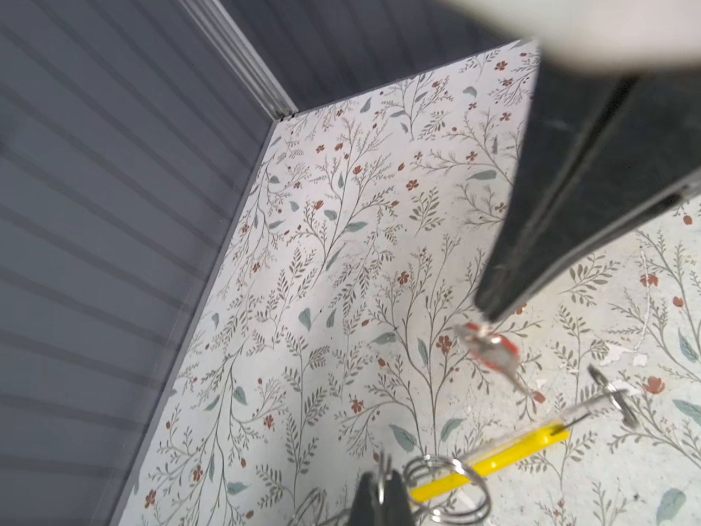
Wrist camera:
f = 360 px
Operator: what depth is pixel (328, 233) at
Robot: 51.3 centimeters
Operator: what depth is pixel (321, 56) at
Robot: 68.4 centimeters
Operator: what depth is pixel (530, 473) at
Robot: 26.2 centimeters
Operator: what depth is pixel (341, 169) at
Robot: 56.7 centimeters
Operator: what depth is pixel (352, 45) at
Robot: 65.0 centimeters
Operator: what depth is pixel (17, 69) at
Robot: 45.8 centimeters
